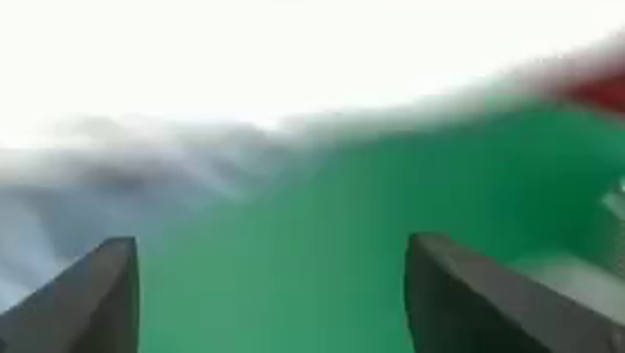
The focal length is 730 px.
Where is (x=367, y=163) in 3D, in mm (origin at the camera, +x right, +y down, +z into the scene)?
(25, -7, 359)

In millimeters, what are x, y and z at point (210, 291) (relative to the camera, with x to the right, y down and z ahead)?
(-50, 55, 348)

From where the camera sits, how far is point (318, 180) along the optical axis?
35.3 centimetres

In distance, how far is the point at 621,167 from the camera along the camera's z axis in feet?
1.366

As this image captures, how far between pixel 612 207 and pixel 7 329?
0.381 meters

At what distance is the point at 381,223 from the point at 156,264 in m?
0.114

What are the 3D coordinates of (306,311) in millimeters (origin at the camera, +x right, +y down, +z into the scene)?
(-4, 68, 372)

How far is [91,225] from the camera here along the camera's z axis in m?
0.310

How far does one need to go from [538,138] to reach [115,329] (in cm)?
33.4

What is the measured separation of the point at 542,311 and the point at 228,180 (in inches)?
10.23

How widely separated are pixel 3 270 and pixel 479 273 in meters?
0.256

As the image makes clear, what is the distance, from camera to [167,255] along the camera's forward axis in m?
0.335

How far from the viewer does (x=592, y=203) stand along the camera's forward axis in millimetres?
415

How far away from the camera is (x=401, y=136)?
36.2 centimetres

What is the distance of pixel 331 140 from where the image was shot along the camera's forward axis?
34.9cm

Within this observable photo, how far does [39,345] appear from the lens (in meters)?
0.069

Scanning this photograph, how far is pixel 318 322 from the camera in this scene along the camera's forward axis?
1.233 ft
